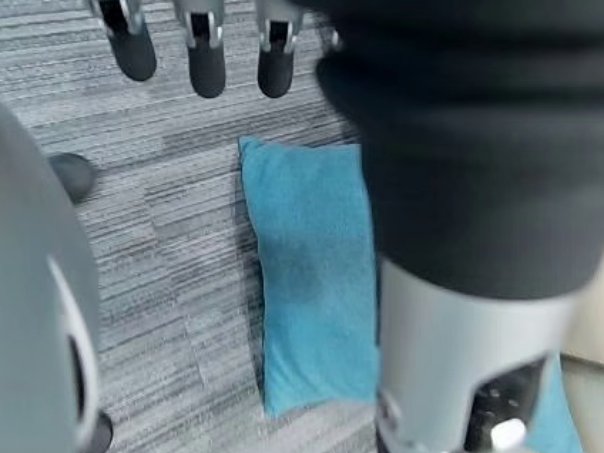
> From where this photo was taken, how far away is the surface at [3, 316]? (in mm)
roughly 86 millimeters
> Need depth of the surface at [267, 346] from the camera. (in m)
roughly 0.553 meters
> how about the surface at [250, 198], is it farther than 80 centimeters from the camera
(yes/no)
no
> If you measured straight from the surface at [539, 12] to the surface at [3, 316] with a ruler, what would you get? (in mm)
roughly 101 millimeters
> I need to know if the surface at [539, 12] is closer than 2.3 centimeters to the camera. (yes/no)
no
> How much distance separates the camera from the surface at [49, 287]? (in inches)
roughly 3.9 inches
